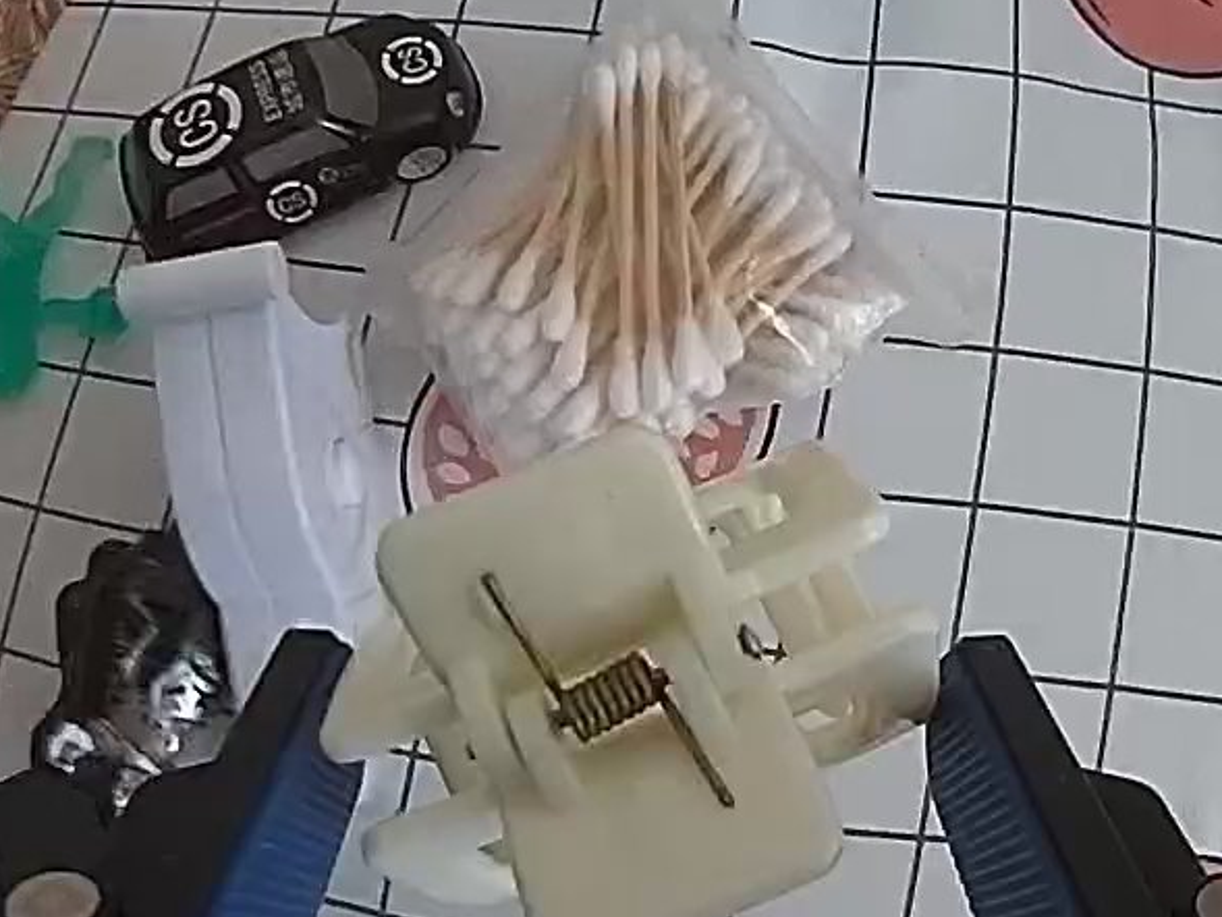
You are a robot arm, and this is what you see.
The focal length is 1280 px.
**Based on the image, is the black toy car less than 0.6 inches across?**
Nope

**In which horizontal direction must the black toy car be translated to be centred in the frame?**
Right

